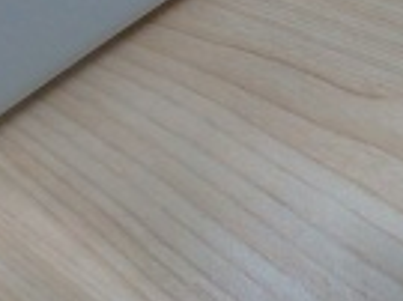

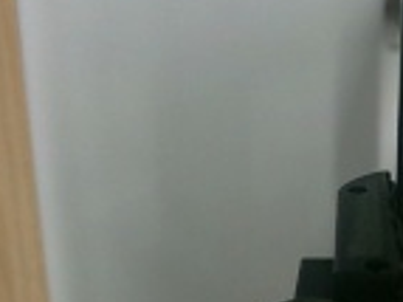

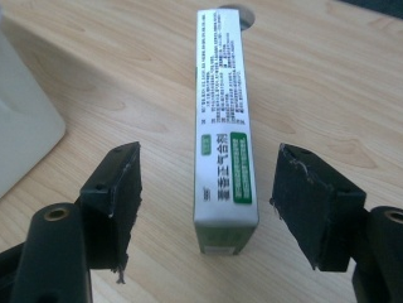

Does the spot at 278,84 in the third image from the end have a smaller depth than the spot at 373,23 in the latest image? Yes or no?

Yes

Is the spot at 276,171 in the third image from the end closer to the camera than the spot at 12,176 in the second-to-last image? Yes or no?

Yes

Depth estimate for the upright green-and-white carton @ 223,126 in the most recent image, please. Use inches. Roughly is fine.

5

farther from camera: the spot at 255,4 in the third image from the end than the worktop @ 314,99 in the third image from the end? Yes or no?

Yes

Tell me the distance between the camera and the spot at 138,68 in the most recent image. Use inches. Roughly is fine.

11

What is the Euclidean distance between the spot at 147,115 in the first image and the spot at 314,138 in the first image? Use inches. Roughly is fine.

2

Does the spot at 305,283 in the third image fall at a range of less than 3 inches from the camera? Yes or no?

No

